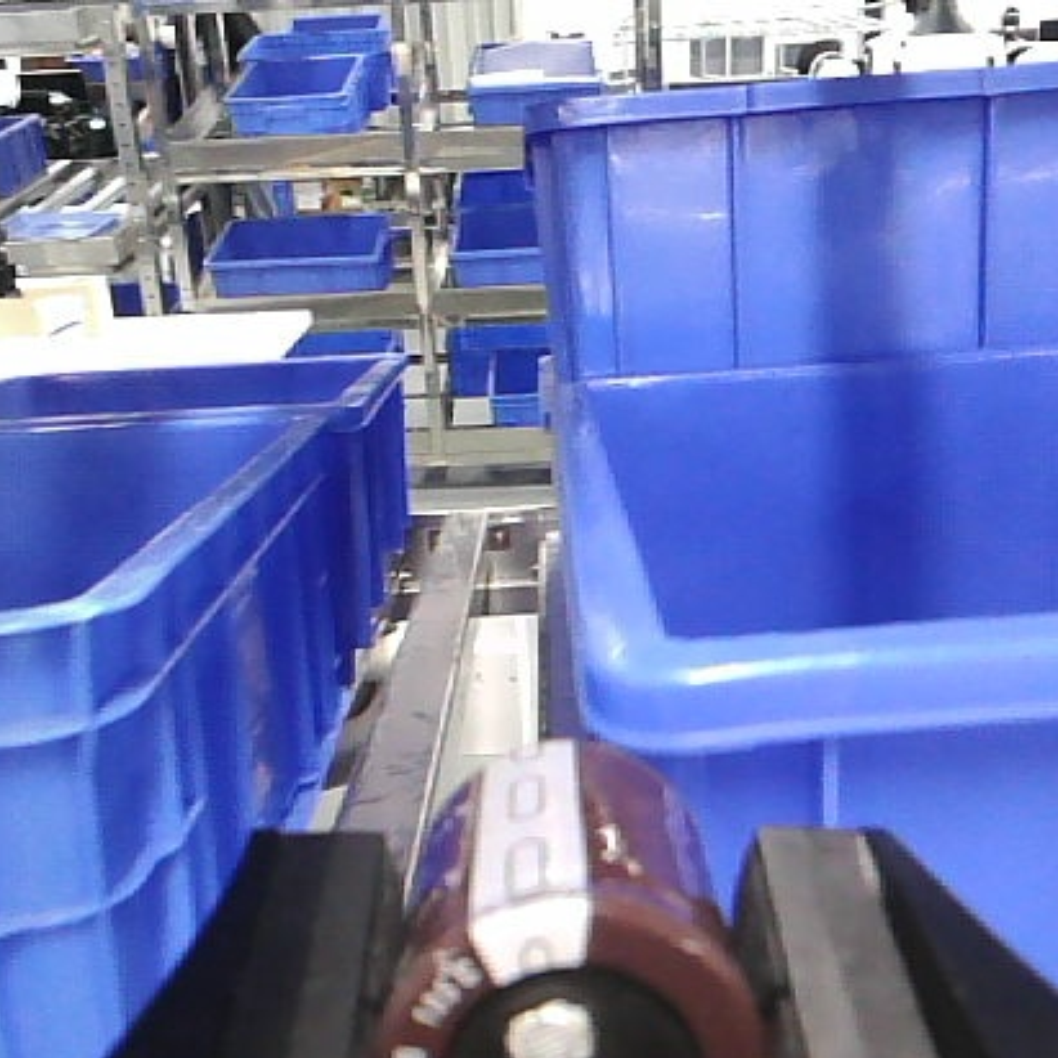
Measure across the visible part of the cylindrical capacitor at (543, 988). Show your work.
Real size ≈ 2.6 cm
Opposite edges: (395, 988), (747, 988)
Size in the image = 747 − 395 = 352 px
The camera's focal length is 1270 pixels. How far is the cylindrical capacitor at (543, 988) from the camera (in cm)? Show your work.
Depth = focal length × real size ÷ size in the image = 1270 × 2.6 ÷ 352 = 9.4 cm
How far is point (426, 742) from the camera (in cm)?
62.9
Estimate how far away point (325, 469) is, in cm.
68.9
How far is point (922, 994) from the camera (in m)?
0.091
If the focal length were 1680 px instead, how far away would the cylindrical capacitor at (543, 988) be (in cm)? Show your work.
Depth = focal length × real size ÷ size in the image = 1680 × 2.6 ÷ 352 = 12.4 cm
